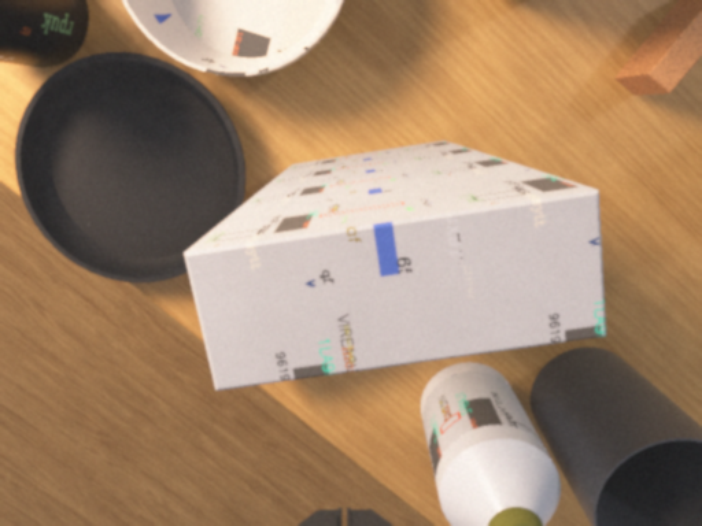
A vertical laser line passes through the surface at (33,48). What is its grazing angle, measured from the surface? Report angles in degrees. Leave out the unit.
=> 0
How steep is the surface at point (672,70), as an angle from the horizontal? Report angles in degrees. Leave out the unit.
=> 0
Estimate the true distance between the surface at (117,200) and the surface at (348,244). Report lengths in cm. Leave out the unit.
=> 30.2
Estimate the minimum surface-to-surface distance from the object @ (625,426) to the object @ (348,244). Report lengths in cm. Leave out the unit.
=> 14.0
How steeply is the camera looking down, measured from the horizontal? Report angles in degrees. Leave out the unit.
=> 76
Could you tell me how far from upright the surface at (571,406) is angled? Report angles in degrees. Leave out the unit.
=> 1
